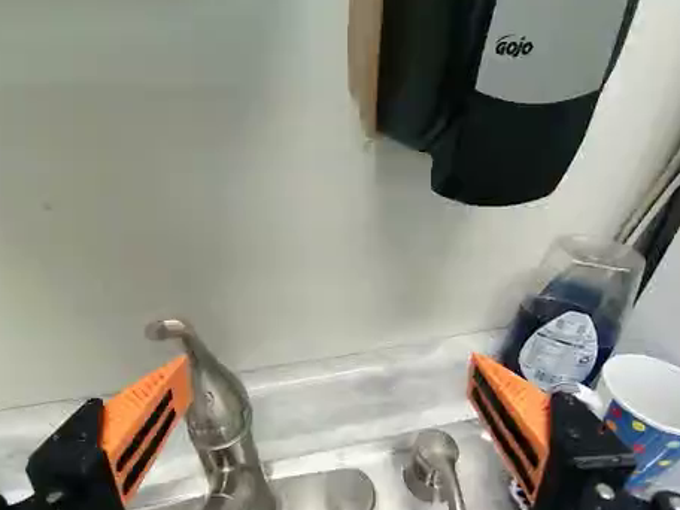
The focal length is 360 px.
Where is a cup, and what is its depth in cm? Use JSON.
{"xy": [661, 410], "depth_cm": 29.7}
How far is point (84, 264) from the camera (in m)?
0.283
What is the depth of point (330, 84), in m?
0.251
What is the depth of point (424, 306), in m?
0.396
